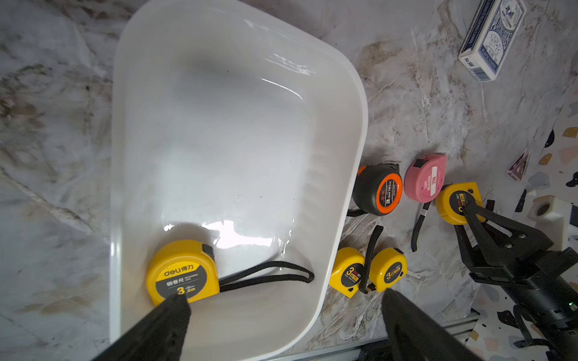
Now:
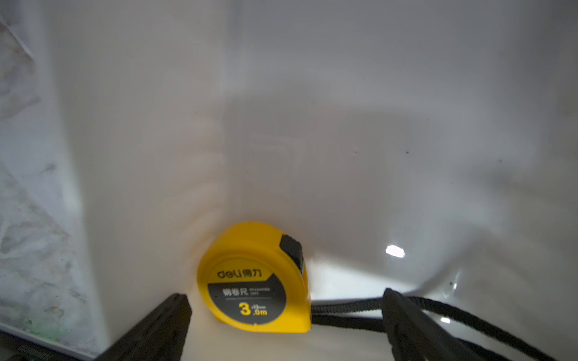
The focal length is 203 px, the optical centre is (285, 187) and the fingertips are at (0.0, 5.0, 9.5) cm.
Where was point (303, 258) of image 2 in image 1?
[214, 254]
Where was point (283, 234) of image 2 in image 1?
[202, 244]
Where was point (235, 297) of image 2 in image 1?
[175, 285]
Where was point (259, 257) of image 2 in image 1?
[190, 258]
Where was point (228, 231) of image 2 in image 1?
[166, 248]
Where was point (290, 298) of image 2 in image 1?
[209, 277]
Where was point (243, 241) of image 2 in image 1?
[181, 252]
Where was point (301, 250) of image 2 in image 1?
[212, 250]
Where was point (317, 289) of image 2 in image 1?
[222, 271]
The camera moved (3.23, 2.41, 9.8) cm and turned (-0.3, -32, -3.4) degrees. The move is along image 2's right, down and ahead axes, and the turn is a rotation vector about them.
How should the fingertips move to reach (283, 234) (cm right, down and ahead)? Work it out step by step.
Same point in image 1: (202, 244)
Lens distortion: small
Corrected for the turn = (202, 244) rotated by (0.3, 32, 3.4) degrees = (317, 238)
Parallax in x = 317 - 283 = 34 px
Pixels from centre = 317 - 285 = 32 px
Depth = (focal length × move right - pixels from centre × move ahead) / parallax = (203 × 3.23 - 32 × 9.8) / 34 = (655.69 - 313.6) / 34 = 342.09 / 34 = 10.1 cm
Right of the camera = (x - centre x) × depth / focal length = (283 - 285) × 10.1 / 203 = -0.1 cm
Down from the camera = (y - centre y) × depth / focal length = (234 - 187) × 10.1 / 203 = 2.3 cm
From the fingertips = (right, down, depth) - fingertips = (-0.1, 2.3, 10.1) - (0.0, 5.0, 9.5) = (-0.1, -2.7, 0.6) cm
Between the fingers? no
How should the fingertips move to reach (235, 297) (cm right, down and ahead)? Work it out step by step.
Same point in image 1: (175, 285)
Lens distortion: small
Corrected for the turn = (175, 285) rotated by (0.3, 32, 3.4) degrees = (293, 269)
Parallax in x = 293 - 235 = 58 px
Pixels from centre = 293 - 285 = 8 px
Depth = (focal length × move right - pixels from centre × move ahead) / parallax = (203 × 3.23 - 8 × 9.8) / 58 = (655.69 - 78.4) / 58 = 577.29 / 58 = 10.0 cm
Right of the camera ≈ -2.4 cm
Down from the camera ≈ 5.0 cm
From the fingertips = (right, down, depth) - fingertips = (-2.4, 5.0, 10.0) - (0.0, 5.0, 9.5) = (-2.4, 0.0, 0.5) cm
Between the fingers? maybe
